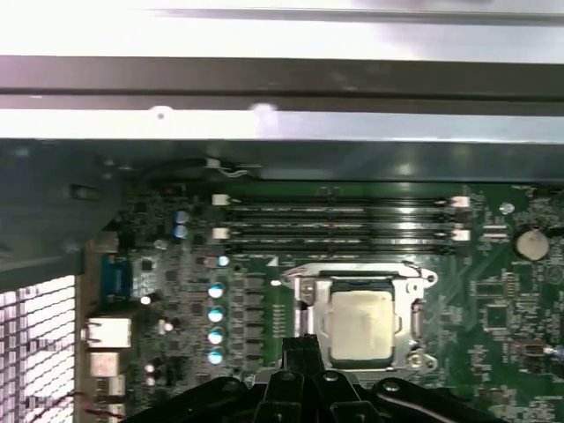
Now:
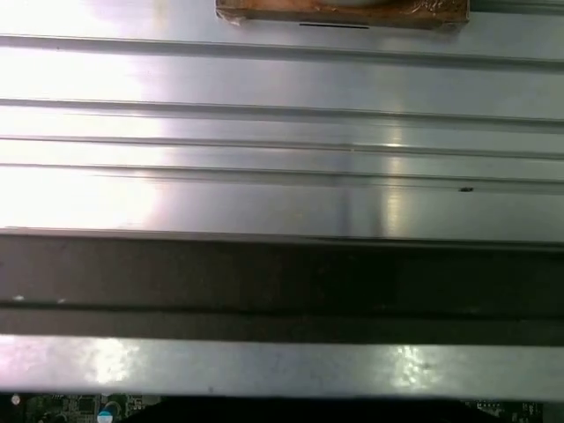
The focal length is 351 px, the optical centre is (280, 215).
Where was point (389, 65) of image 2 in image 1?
[434, 24]
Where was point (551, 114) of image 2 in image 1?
out of view
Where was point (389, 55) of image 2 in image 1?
[435, 15]
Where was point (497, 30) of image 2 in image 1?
out of view
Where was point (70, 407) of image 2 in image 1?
[184, 310]
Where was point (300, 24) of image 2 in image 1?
out of view
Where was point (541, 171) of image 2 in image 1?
out of view
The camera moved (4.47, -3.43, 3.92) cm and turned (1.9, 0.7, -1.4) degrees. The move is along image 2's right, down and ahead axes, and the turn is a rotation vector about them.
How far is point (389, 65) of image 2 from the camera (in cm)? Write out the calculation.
In image 1: (434, 24)
Lens distortion: small
With the camera's turn undone = (434, 24) rotated by (-1.9, -0.7, 1.4) degrees = (431, 43)
Disparity in x = 431 - 389 = 42 px
Pixels from centre = 431 - 280 = 151 px
Depth = (focal length * move right - pixels from centre * move ahead) / disparity = (351 * 4.47 - 151 * 3.92) / 42 = (1568.97 - 591.92) / 42 = 977.05 / 42 = 23.3 cm
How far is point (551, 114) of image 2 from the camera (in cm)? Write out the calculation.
In image 1: out of view, so can't triangulate
Estimated depth ~ 23.0 cm
